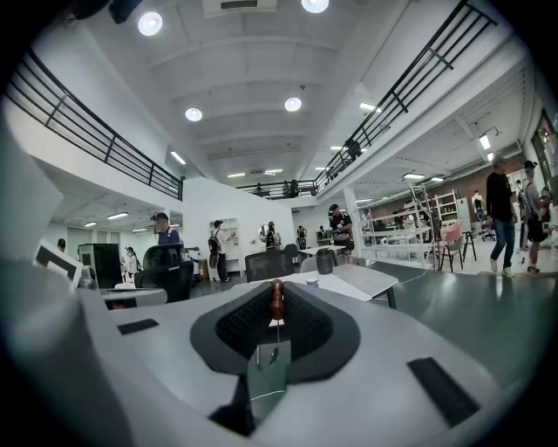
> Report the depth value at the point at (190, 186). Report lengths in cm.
Roughly 423 centimeters from the viewpoint.
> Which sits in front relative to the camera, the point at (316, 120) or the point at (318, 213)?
The point at (316, 120) is closest.
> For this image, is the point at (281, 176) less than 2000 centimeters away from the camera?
yep
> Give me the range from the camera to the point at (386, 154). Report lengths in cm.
The depth is 209 centimeters.
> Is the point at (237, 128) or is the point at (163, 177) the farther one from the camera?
The point at (237, 128) is deeper.
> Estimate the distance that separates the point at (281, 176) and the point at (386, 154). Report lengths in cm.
I get 698 centimeters.
